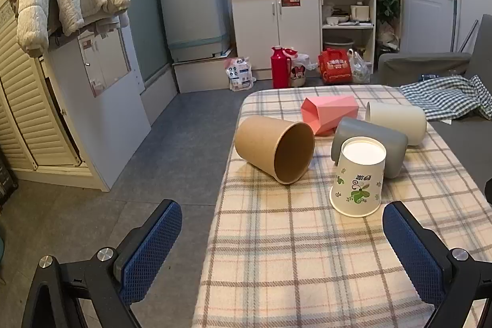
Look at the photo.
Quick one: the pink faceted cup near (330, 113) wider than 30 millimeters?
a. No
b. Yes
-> b. Yes
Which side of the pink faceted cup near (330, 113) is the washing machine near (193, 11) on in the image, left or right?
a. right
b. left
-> b. left
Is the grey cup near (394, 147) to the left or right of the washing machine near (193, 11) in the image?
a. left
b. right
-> b. right
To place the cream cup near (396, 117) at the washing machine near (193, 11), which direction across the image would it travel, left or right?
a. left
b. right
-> a. left
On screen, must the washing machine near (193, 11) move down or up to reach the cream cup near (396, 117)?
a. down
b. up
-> a. down
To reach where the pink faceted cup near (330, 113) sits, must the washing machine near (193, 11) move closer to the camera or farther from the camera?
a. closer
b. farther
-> a. closer
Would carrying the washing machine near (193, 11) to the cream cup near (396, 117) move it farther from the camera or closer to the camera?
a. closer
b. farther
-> a. closer
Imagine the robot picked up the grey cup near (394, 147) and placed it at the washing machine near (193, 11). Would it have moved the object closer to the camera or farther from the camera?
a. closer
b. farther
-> b. farther
